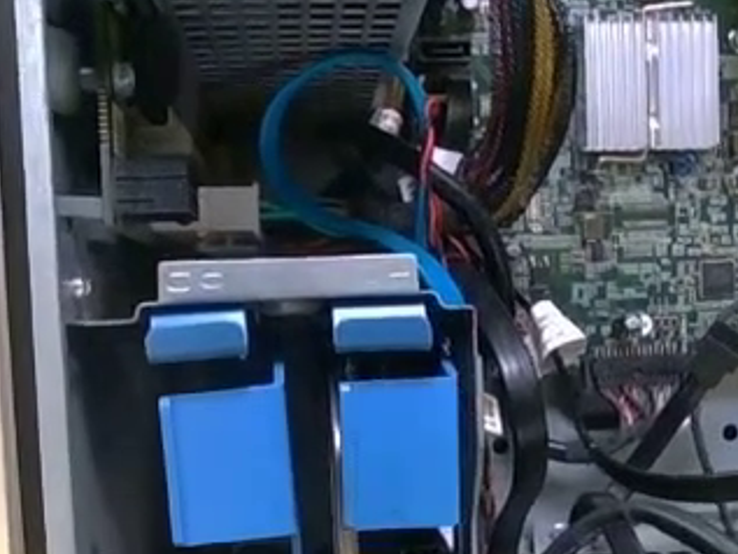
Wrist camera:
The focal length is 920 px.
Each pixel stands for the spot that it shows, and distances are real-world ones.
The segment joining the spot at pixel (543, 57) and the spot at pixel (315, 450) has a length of 11.3 centimetres.
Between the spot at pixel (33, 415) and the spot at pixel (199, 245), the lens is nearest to the spot at pixel (33, 415).
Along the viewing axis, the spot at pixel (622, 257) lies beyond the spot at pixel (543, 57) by 7.8 centimetres.
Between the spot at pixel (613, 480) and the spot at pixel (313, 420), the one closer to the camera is the spot at pixel (313, 420).
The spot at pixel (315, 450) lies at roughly 16.6 centimetres from the camera.
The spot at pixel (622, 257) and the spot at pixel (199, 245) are 15.2 centimetres apart.
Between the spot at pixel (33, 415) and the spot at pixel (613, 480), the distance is 20.0 centimetres.
